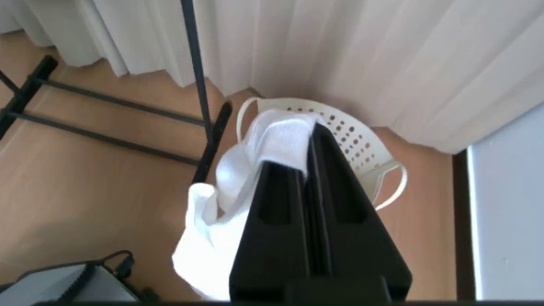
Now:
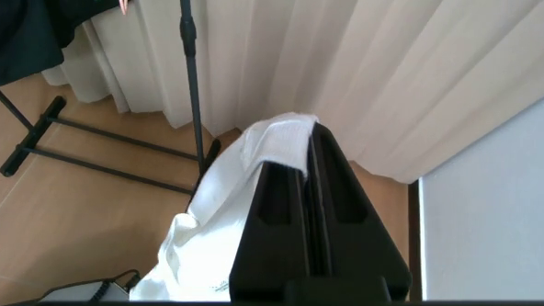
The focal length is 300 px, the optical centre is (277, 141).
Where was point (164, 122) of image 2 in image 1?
[168, 81]
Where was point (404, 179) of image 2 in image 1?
[448, 149]
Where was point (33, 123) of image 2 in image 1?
[19, 85]
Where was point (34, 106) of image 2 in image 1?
[23, 65]
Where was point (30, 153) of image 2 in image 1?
[18, 118]
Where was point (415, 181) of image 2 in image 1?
[462, 151]
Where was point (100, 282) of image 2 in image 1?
[83, 265]
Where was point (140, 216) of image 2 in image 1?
[140, 189]
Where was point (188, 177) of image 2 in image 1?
[195, 145]
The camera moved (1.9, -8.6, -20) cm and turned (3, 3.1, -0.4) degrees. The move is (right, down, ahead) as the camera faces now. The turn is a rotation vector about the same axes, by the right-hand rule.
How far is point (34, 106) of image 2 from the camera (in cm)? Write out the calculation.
Same point in image 1: (23, 65)
Lens distortion: small
Corrected for the turn = (23, 65) rotated by (-3, -3.1, 0.4) degrees = (-2, 76)
Shift in x = -2 - 34 = -36 px
Pixels from centre = -2 - 277 = -279 px
Depth = (focal length * move right - pixels from centre * move ahead) / shift = (300 * 1.9 - (-279) * (-20)) / (-36) = (570 - 5580) / (-36) = -5010 / (-36) = 139.2 cm
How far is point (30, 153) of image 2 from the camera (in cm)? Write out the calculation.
Same point in image 1: (18, 118)
Lens distortion: small
Corrected for the turn = (18, 118) rotated by (-3, -3.1, 0.4) degrees = (-11, 131)
Shift in x = -11 - 30 = -41 px
Pixels from centre = -11 - 277 = -288 px
Depth = (focal length * move right - pixels from centre * move ahead) / shift = (300 * 1.9 - (-288) * (-20)) / (-41) = (570 - 5760) / (-41) = -5190 / (-41) = 126.6 cm
